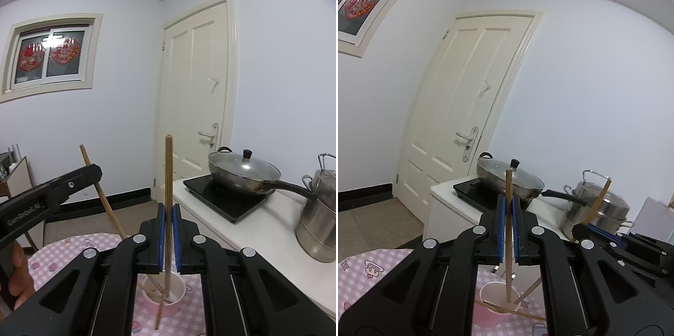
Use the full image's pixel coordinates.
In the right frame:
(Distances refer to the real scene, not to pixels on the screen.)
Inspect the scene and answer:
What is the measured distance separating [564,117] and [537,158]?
0.29m

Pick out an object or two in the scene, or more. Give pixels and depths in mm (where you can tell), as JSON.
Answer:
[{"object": "steel pot", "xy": [612, 211], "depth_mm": 490}, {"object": "white cup", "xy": [501, 297]}]

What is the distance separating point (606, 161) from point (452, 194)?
81.8 cm

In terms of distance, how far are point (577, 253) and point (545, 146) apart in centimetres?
87.5

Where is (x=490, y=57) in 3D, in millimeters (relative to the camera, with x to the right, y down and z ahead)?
(-116, -807, 957)

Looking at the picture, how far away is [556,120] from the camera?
864 mm

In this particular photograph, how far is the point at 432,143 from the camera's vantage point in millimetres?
1197

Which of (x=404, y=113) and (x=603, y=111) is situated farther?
(x=404, y=113)

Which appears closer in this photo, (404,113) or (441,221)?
(441,221)

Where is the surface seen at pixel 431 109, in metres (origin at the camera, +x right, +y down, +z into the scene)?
(-0.631, -0.485, 1.177)

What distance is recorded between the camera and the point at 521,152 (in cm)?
95.4

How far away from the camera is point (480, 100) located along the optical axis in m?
1.01

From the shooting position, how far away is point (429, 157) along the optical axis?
1.22 metres

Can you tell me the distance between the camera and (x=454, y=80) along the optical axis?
107.7 cm

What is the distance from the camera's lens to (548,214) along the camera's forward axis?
0.77 m

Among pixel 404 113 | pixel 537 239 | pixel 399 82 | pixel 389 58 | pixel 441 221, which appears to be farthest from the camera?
pixel 404 113

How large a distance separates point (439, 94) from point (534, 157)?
0.92 metres

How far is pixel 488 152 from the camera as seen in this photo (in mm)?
1026
